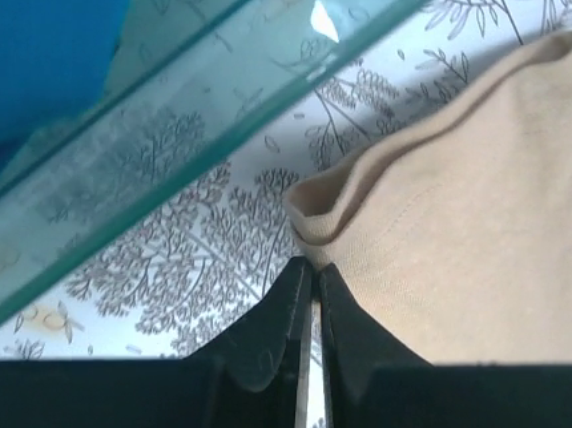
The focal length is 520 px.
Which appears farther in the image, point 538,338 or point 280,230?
point 538,338

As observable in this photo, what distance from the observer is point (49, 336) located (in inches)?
7.05

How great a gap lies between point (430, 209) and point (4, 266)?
131mm

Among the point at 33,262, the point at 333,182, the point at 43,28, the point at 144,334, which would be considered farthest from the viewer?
the point at 144,334

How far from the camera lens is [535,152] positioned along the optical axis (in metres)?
0.161

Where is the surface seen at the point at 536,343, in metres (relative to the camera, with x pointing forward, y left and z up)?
(0.200, -0.099, -0.051)

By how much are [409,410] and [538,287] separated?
179mm

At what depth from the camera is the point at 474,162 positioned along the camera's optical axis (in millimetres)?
154

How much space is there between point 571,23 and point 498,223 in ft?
0.218

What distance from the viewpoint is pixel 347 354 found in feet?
0.266

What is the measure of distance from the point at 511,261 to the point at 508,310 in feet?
0.073

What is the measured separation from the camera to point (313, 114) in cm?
15.5

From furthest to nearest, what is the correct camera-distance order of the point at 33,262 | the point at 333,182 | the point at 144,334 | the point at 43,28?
the point at 144,334
the point at 33,262
the point at 333,182
the point at 43,28

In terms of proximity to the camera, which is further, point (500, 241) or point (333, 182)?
point (500, 241)

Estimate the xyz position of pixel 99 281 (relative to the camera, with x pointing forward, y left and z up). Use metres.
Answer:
(0.171, 0.060, -0.022)

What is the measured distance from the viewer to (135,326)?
18.3 centimetres

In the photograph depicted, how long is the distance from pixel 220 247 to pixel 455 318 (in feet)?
0.282

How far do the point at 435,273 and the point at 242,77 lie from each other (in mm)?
87

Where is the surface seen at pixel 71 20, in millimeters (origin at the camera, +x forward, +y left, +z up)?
(121, 49, 44)

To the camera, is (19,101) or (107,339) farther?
(107,339)

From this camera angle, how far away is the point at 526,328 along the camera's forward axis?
19.5 cm

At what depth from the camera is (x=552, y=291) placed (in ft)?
0.623

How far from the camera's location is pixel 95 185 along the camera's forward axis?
155 mm
